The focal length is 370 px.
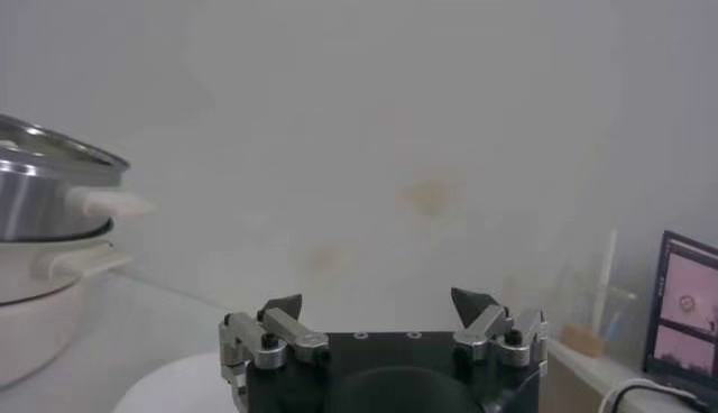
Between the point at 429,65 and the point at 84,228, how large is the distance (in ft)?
1.87

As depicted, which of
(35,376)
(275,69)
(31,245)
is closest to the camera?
(31,245)

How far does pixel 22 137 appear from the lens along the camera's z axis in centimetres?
47.0

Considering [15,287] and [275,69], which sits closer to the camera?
[15,287]

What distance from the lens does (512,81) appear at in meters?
0.68

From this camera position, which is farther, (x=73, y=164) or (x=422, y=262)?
(x=422, y=262)

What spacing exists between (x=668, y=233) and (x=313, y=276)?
645 millimetres

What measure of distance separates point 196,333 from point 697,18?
105.3 cm

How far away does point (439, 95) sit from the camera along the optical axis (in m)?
0.67

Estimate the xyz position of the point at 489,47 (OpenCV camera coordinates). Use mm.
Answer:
(232, -301, 668)

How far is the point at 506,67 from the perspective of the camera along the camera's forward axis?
673mm

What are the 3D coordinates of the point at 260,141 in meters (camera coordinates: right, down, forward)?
(-0.180, -0.127, 0.659)

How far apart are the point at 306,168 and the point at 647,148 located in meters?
0.66

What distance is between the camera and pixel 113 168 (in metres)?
0.38

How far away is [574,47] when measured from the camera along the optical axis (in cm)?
68.1

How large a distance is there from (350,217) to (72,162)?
1.412 ft

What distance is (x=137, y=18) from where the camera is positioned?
65.1 centimetres

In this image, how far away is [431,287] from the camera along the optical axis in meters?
0.70

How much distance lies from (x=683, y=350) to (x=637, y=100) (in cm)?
45.9

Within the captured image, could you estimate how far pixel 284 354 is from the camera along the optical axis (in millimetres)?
147

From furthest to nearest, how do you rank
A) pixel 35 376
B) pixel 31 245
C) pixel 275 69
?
pixel 275 69 → pixel 35 376 → pixel 31 245

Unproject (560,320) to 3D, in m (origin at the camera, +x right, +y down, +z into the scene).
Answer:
(0.392, 0.211, 0.726)

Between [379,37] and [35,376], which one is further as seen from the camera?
[379,37]
